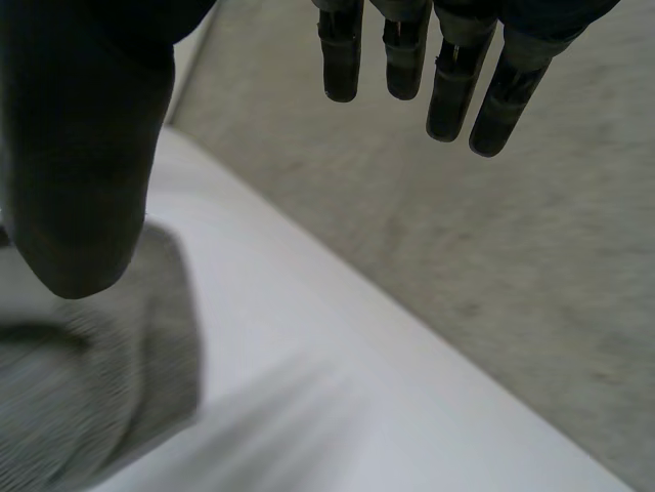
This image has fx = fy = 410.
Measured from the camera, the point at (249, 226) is 68.9 cm away.
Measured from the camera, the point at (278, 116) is 81.9 cm away.
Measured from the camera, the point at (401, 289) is 72.4 cm away.
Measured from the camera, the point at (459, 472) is 43.6 cm away.
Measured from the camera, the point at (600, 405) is 59.3 cm away.
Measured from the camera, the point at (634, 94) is 54.9 cm away.
